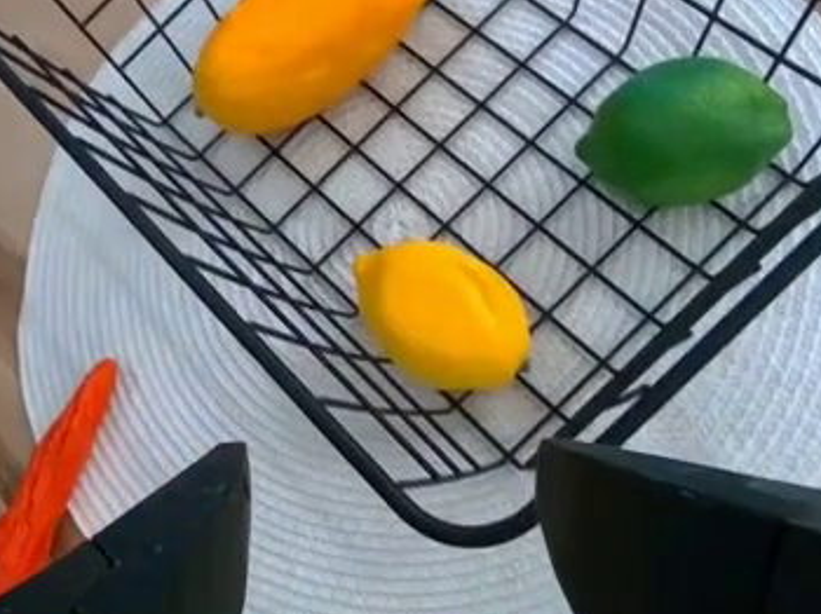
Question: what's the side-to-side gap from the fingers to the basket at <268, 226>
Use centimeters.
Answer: Left: 3.7 cm.

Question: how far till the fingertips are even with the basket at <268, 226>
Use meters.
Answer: 0.244 m.

